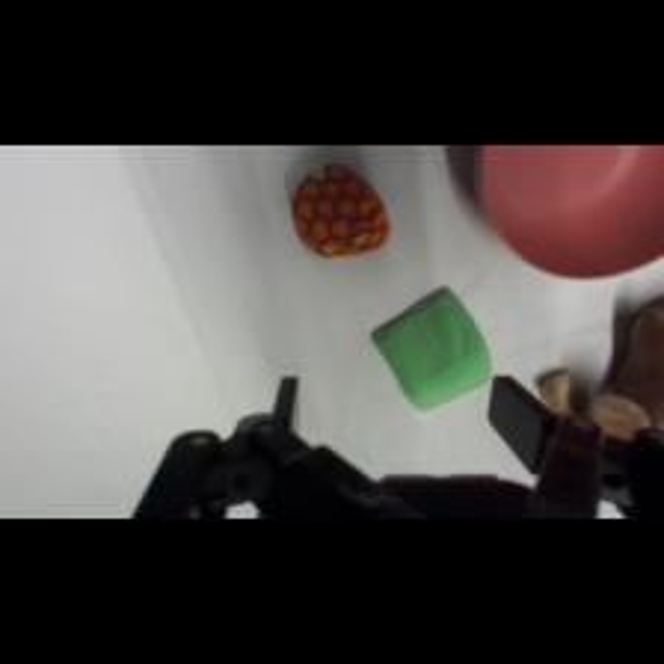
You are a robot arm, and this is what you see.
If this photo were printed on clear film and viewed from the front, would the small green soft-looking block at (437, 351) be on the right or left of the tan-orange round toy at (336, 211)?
right
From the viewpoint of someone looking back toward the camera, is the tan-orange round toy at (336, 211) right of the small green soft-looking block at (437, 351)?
yes
